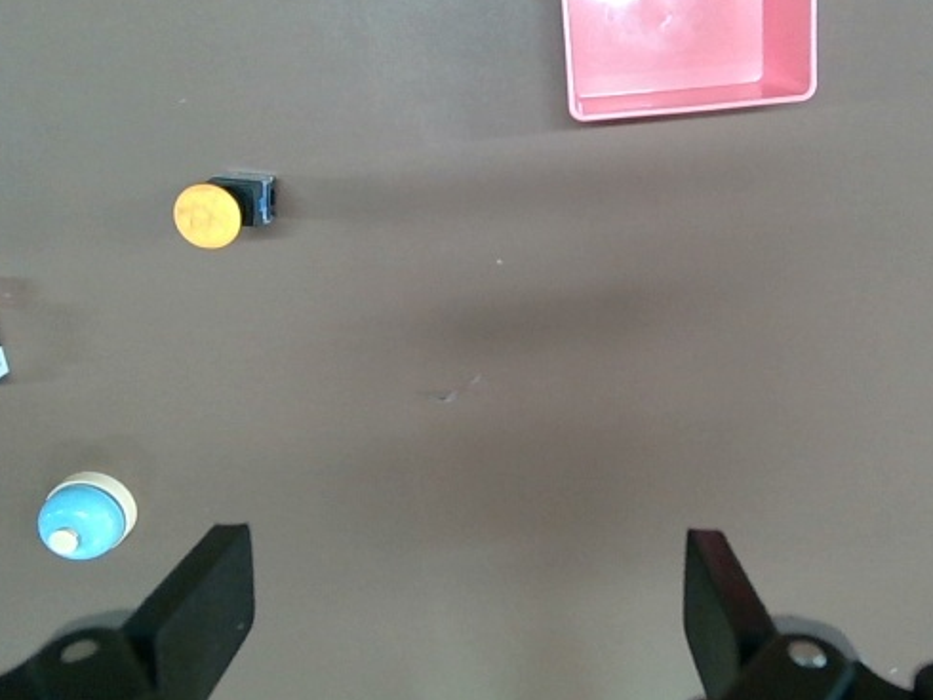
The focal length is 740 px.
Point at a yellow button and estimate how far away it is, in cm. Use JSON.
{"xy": [204, 212], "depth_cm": 43.1}
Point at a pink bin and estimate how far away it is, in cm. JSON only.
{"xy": [686, 2], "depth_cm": 48.0}
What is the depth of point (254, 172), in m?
0.50
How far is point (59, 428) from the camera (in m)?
0.55
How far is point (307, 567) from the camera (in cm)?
58.9
